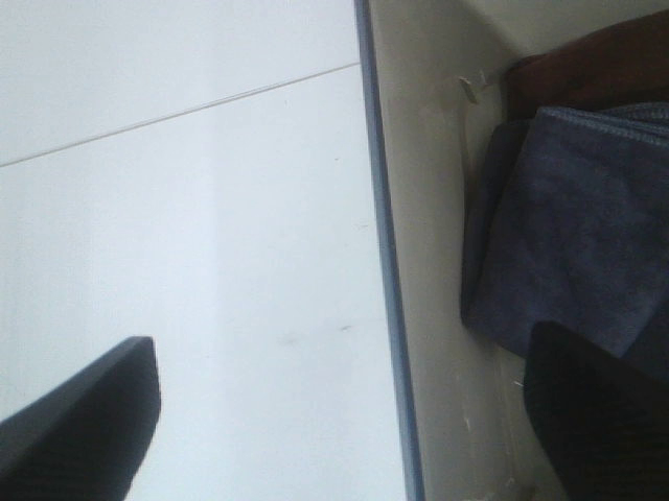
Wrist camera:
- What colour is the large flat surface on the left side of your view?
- White
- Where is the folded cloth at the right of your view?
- It is inside the beige container, next to the white surface.
- distance the folded dark blue-grey towel at (x=564, y=231) and the point at (x=274, y=214)
(Unit: millimetres)
- approx 249mm
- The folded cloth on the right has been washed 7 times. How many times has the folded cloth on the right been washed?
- 7 times
- Could you estimate how far the point at (x=592, y=75) is from the camera, in millimetres?
- It's about 368mm away.
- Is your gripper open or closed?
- The gripper is open, with its two fingers wide apart.
